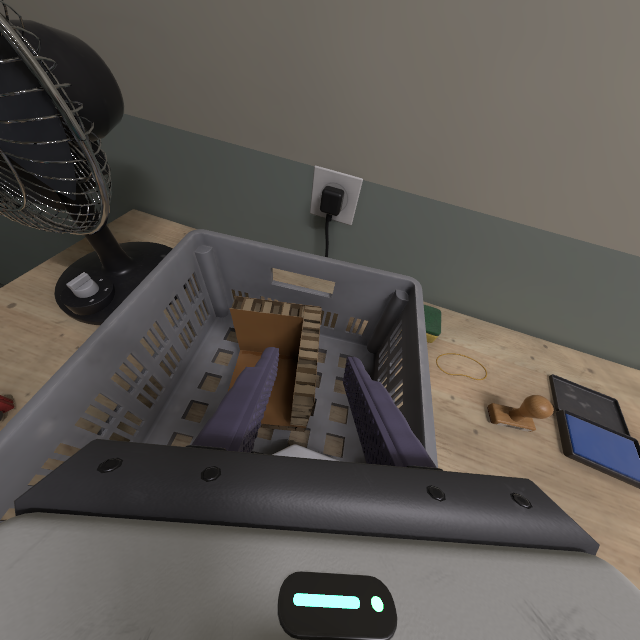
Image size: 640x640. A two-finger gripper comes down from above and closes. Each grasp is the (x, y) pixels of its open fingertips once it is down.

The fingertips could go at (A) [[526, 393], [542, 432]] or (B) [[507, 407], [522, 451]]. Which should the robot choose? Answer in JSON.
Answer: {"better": "A", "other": "misses"}

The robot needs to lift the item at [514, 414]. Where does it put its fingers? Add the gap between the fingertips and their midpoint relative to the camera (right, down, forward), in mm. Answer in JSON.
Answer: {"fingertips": [[524, 394], [537, 429]], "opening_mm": 50, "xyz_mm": [303, 132, 356]}

